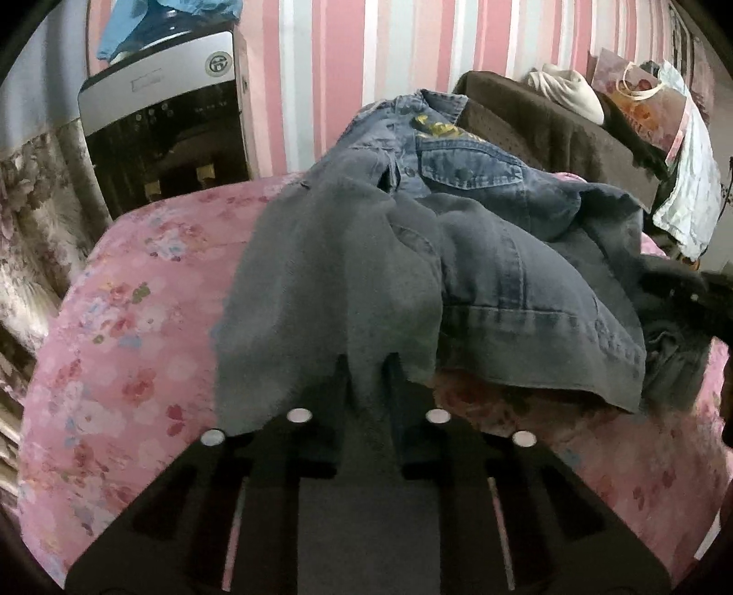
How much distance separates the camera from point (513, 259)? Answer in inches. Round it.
Around 6 in
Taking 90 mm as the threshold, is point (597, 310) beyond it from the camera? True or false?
True
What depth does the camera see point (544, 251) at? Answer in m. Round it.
Around 0.15 m
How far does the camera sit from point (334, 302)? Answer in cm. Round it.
Around 12 cm
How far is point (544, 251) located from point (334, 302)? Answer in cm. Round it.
Around 13 cm
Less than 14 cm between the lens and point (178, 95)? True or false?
False
